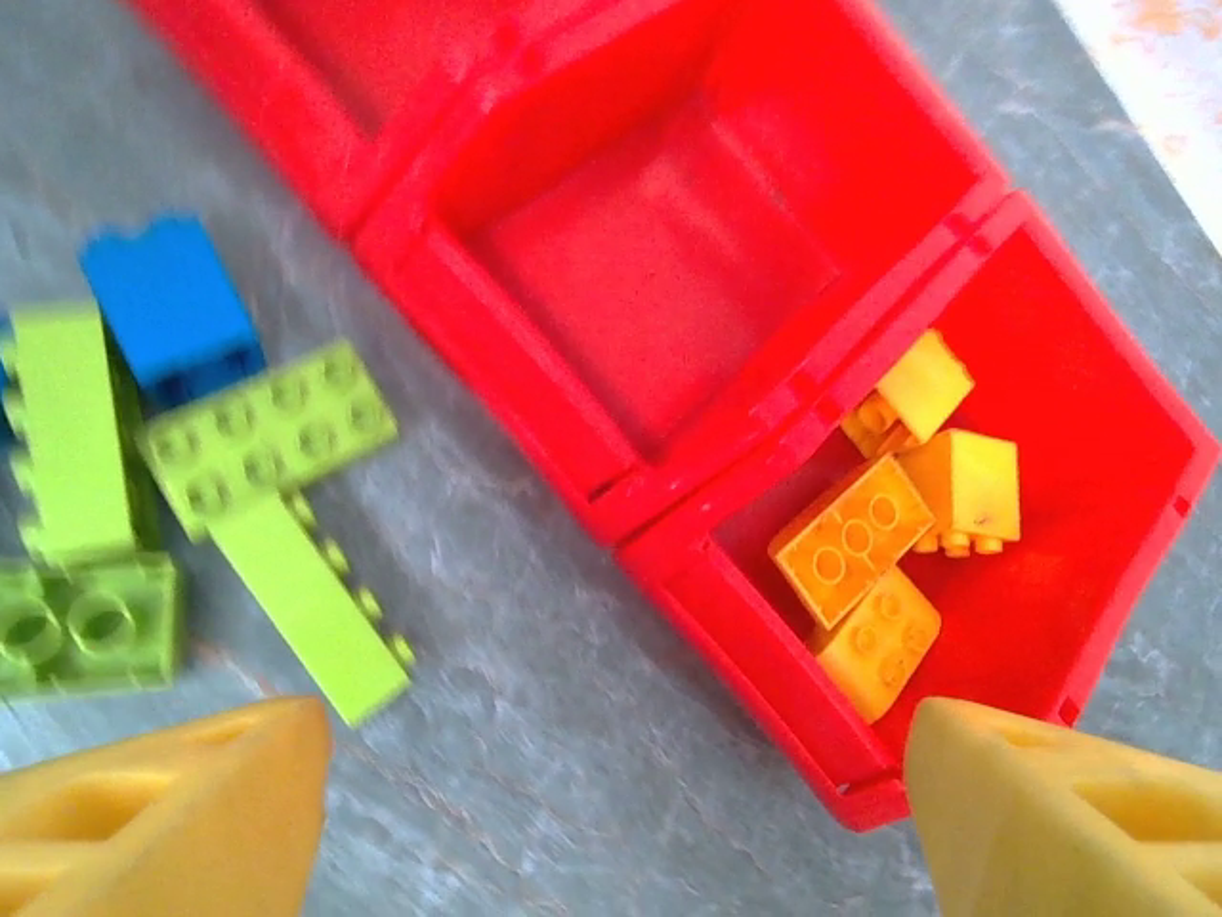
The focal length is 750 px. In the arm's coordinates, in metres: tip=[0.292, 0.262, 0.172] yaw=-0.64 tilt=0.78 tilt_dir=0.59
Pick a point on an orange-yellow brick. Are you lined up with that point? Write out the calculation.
Orange-yellow brick: pixel (833, 553)
Spot straight below the gripper: (466, 690)
Gap right in the picture ~ 0.121 m
Gap up in the picture ~ 0.047 m
Picture right, in the arm's axes = (cos(yaw), sin(yaw)) = (cos(-0.64), sin(-0.64)) = (0.802, -0.597)
Picture up, in the arm's axes = (-sin(yaw), cos(yaw)) = (0.597, 0.802)
Move = gap right * picture right + gap up * picture up = 0.121 * (0.802, -0.597) + 0.047 * (0.597, 0.802) = (0.125, -0.035) m
Goal = tip + move = (0.292, 0.262) + (0.125, -0.035) = (0.417, 0.227) m
Length of the move = sqrt(0.125**2 + (-0.035)**2) = 0.130 m
Lined up (within 0.02 m)? 0.130 >= 0.02, so no
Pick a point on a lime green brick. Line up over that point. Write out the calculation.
Lime green brick: pixel (308, 419)
Spot straight below the gripper: (466, 690)
Gap right in the picture ~ -0.052 m
Gap up in the picture ~ 0.077 m
Picture right, in the arm's axes = (cos(yaw), sin(yaw)) = (cos(-0.64), sin(-0.64)) = (0.802, -0.597)
Picture up, in the arm's axes = (-sin(yaw), cos(yaw)) = (0.597, 0.802)
Move = gap right * picture right + gap up * picture up = -0.052 * (0.802, -0.597) + 0.077 * (0.597, 0.802) = (0.004, 0.093) m
Goal = tip + move = (0.292, 0.262) + (0.004, 0.093) = (0.296, 0.355) m
Length of the move = sqrt(0.004**2 + 0.093**2) = 0.093 m
Lined up before moving (within 0.02 m)? 0.093 >= 0.02, so no
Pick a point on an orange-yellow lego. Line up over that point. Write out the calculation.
Orange-yellow lego: pixel (965, 472)
Spot straight below the gripper: (466, 690)
Gap right in the picture ~ 0.174 m
Gap up in the picture ~ 0.077 m
Picture right, in the arm's axes = (cos(yaw), sin(yaw)) = (cos(-0.64), sin(-0.64)) = (0.802, -0.597)
Picture up, in the arm's axes = (-sin(yaw), cos(yaw)) = (0.597, 0.802)
Move = gap right * picture right + gap up * picture up = 0.174 * (0.802, -0.597) + 0.077 * (0.597, 0.802) = (0.186, -0.042) m
Goal = tip + move = (0.292, 0.262) + (0.186, -0.042) = (0.478, 0.220) m
Length of the move = sqrt(0.186**2 + (-0.042)**2) = 0.191 m
Lined up before moving (within 0.02 m)? 0.191 >= 0.02, so no
